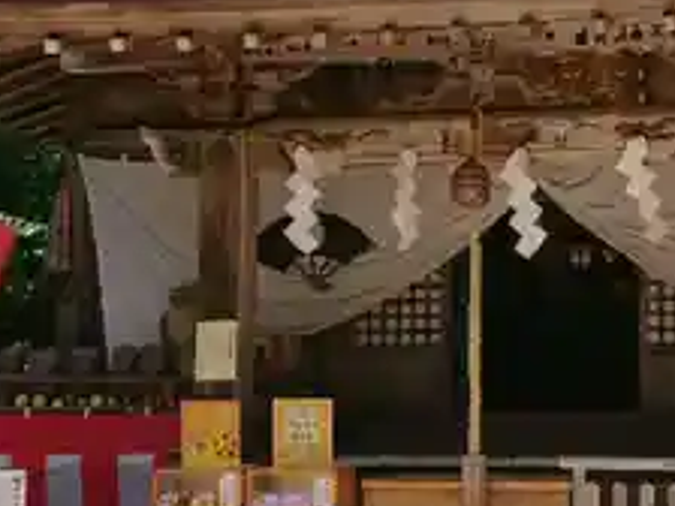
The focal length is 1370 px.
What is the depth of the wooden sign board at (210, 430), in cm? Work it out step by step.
Endpoints: (210, 399), (210, 470)
Real size ≈ 33.2 cm
Apparent size = 470 − 399 = 71 px
Distance = focal length × real size / apparent size = 1370 × 33.2 / 71 = 640.6 cm
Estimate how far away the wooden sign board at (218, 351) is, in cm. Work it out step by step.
Endpoints: (216, 319), (215, 384)
Real size ≈ 30.9 cm
Apparent size = √((216 − 215)² + (384 − 319)²) = 65 px
Distance = focal length × real size / apparent size = 1370 × 30.9 / 65 = 651.3 cm
